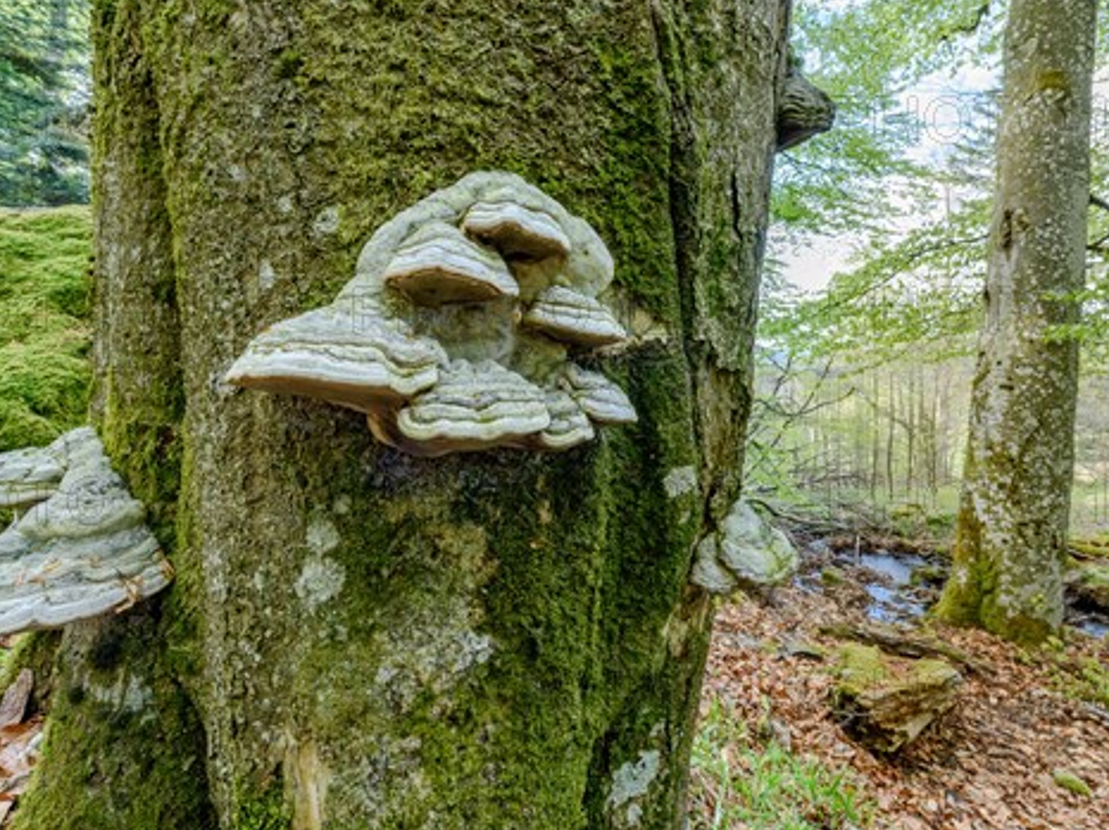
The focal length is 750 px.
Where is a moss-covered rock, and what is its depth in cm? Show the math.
Pixel: (888, 695)
Endpoints: (831, 695), (955, 695)
Size in the image = 955 - 831 = 124 px
Actual size ~ 47.0 cm
Distance = focal length * actual size / size in the image = 750 * 47.0 / 124 = 284.3 cm
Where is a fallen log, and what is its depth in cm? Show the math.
Pixel: (905, 645)
Endpoints: (822, 626), (995, 671)
Size in the image = sqrt((995 - 822)**2 + (671 - 626)**2) = 179 px
Actual size ~ 86.2 cm
Distance = focal length * actual size / size in the image = 750 * 86.2 / 179 = 361.2 cm
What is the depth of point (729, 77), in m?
1.45
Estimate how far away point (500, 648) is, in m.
1.25
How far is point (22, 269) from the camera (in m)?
3.69
